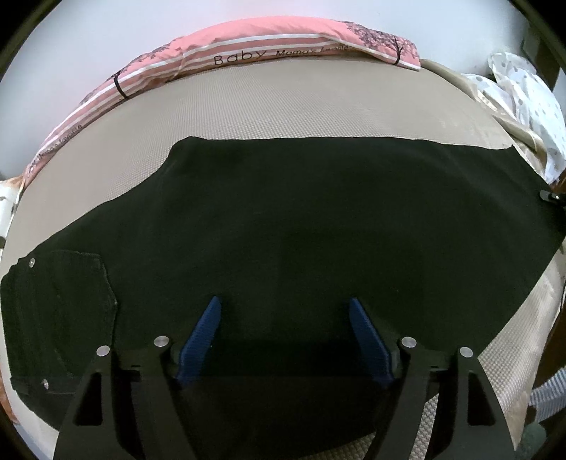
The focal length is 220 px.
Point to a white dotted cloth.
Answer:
(523, 92)

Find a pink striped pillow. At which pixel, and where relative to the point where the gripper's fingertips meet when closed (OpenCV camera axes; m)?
(247, 53), offset (-0.065, -0.364, 0.146)

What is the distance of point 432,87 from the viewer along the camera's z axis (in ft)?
0.943

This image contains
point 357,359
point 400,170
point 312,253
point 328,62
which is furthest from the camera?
point 328,62

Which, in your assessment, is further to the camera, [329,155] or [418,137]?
[418,137]

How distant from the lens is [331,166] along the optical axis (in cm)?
15.3

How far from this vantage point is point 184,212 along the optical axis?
134mm

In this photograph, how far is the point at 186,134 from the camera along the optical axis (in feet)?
0.633

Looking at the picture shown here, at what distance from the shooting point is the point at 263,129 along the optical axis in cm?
18.7

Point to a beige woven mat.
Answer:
(283, 105)

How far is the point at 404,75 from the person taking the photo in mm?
301

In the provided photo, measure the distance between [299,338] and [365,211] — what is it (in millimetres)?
87

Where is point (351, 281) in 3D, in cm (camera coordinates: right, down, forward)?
(3.6, 2.3, 11.1)

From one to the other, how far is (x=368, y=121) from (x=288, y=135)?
93 millimetres

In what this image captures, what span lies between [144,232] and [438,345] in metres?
0.198

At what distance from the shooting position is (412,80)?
0.957ft

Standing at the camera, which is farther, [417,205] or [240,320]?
[417,205]

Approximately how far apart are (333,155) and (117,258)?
179mm

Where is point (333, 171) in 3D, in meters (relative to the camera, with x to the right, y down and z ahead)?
(0.036, -0.049, 0.150)

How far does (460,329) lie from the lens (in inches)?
3.57
